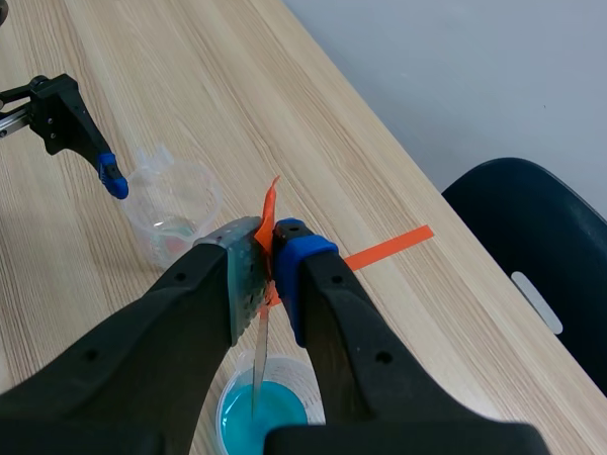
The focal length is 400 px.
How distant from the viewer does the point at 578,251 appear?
0.558 meters

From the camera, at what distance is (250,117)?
0.599 metres

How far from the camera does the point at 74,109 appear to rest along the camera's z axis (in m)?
0.267

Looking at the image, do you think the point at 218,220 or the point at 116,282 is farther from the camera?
the point at 218,220

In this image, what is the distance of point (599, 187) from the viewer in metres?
0.954

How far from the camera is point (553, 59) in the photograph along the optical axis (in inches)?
31.66

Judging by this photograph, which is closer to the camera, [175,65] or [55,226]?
[55,226]

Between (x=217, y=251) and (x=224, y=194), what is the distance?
41.7cm

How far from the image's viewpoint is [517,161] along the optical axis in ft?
1.966

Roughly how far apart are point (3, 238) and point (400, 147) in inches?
21.57

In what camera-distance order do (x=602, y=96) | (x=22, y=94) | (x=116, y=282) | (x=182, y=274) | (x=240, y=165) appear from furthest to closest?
(x=602, y=96)
(x=240, y=165)
(x=116, y=282)
(x=22, y=94)
(x=182, y=274)

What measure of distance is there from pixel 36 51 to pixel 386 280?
1.913 ft

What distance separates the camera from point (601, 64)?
0.768m

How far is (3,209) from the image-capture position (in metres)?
0.422

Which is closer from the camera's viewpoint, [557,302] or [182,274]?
[182,274]

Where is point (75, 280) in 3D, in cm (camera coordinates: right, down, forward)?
(-23.1, 5.4, 40.1)

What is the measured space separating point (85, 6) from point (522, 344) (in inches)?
32.60

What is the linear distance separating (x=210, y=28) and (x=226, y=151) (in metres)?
0.290

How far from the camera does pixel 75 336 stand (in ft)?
1.218

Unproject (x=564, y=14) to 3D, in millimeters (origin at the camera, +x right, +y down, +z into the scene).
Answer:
(504, -412, 745)

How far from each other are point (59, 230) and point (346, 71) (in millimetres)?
773

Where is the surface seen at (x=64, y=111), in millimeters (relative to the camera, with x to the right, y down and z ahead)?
(-163, -79, 269)

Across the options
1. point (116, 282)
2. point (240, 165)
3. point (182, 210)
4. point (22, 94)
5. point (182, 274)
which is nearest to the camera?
point (182, 274)
